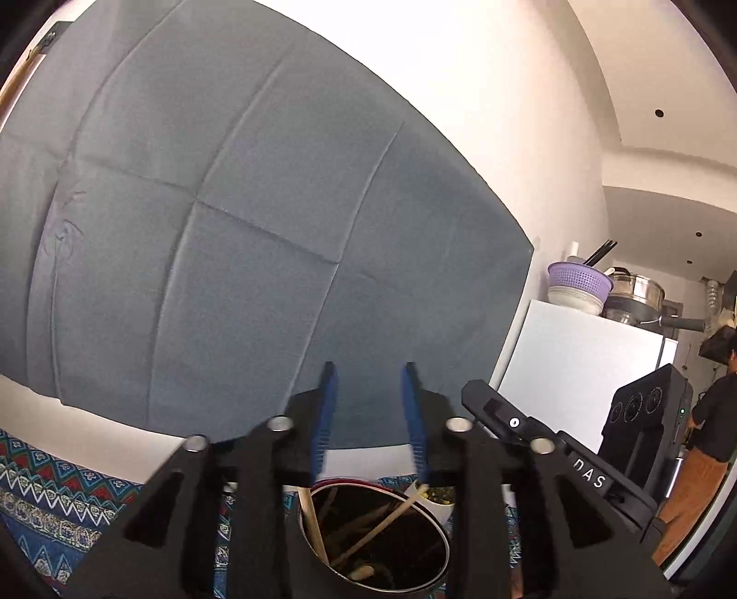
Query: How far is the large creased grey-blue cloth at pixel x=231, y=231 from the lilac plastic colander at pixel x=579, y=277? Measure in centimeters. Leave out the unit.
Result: 84.9
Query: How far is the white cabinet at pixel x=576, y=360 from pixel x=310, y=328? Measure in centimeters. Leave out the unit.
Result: 72.2
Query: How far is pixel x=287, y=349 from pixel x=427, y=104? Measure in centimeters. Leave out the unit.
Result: 47.3
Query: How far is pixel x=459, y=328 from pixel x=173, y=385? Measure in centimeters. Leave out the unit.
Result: 53.9
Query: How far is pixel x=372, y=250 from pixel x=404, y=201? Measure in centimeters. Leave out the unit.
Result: 9.8
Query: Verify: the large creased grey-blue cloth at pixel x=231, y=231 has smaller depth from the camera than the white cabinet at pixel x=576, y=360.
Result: Yes
